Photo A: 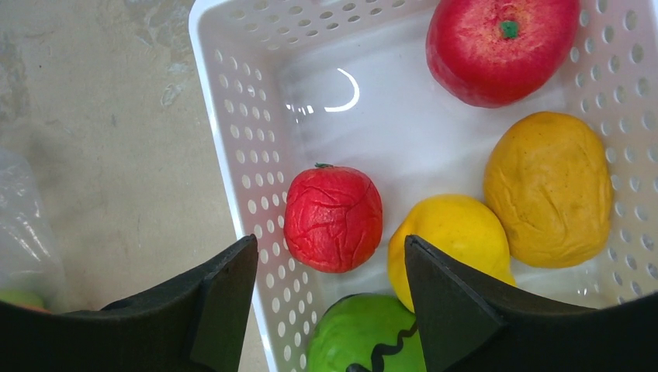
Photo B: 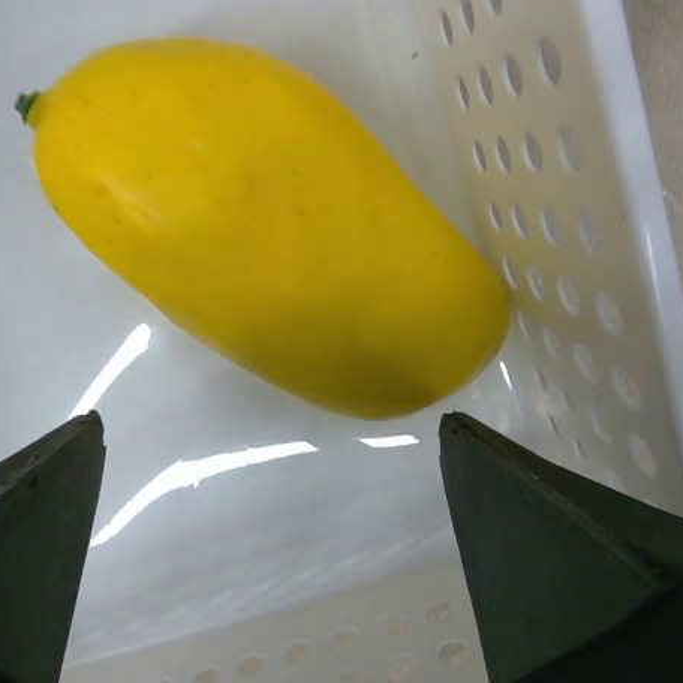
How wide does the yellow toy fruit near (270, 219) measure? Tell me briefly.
Side to side, the width of the yellow toy fruit near (270, 219) is about 60 mm.
